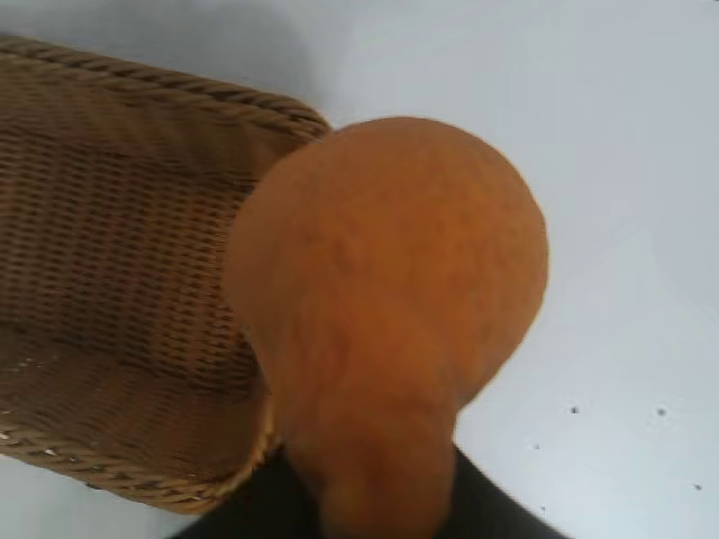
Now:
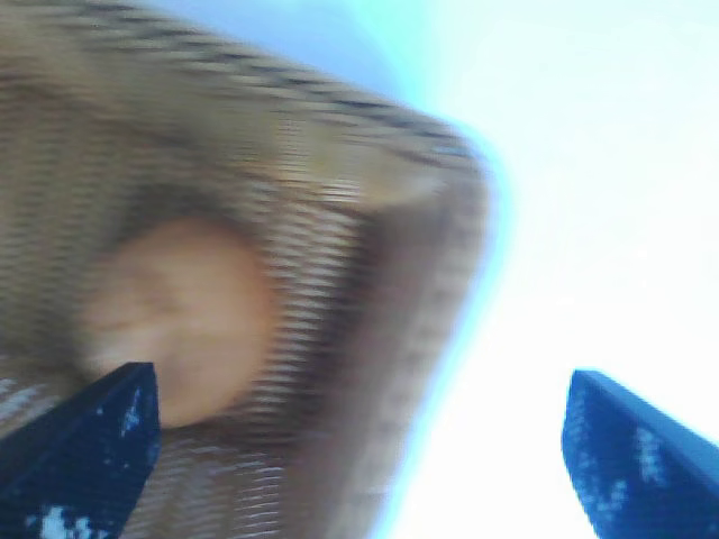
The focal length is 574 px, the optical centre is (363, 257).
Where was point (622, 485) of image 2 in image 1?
on the gripper
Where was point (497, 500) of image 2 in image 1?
out of view
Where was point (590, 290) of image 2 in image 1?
out of view
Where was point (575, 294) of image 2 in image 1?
out of view
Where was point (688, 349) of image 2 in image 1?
out of view
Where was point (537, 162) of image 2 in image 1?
out of view
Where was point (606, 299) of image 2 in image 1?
out of view
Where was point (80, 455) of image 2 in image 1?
on the gripper
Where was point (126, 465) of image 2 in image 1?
on the gripper
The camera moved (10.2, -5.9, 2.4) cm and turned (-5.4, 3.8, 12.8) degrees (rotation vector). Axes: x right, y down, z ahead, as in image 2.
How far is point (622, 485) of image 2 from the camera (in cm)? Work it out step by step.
In image 1: it moves with the camera, so can't triangulate
Depth by eye ≈ 10.0 cm
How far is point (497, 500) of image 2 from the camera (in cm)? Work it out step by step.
In image 1: out of view, so can't triangulate
Depth by eye ≈ 34.9 cm
